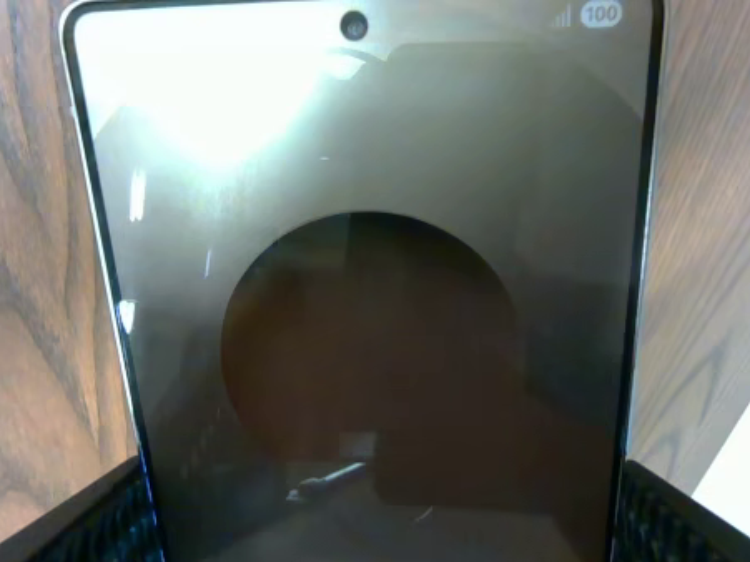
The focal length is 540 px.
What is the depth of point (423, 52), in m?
0.07
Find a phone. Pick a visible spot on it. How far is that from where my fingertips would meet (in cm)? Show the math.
Where the fingertips would meet: pixel (391, 491), depth ≈ 9.5 cm
Phone: pixel (368, 158), depth ≈ 7.3 cm
Ahead = object depth − fingertip depth = 7.3 − 9.5 = -2.2 cm
Right of the fingertips ≈ -0.3 cm
Down from the fingertips ≈ -5.3 cm
Distance = √(ahead² + right² + down²) = √((-2.2)² + (-0.3)² + (-5.3)²) = 5.7 cm
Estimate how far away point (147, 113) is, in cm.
7.1
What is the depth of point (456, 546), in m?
0.09
